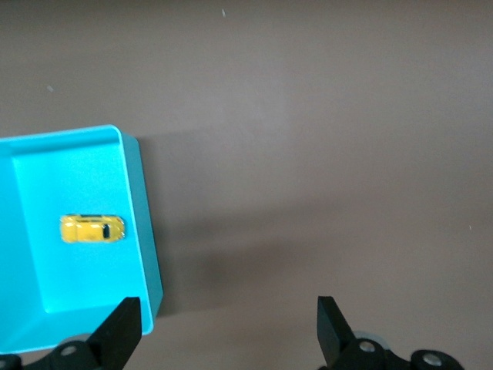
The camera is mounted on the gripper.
I'd like to know the width of the yellow beetle car.
1. 84 millimeters
2. 45 millimeters
3. 155 millimeters
4. 289 millimeters
2.
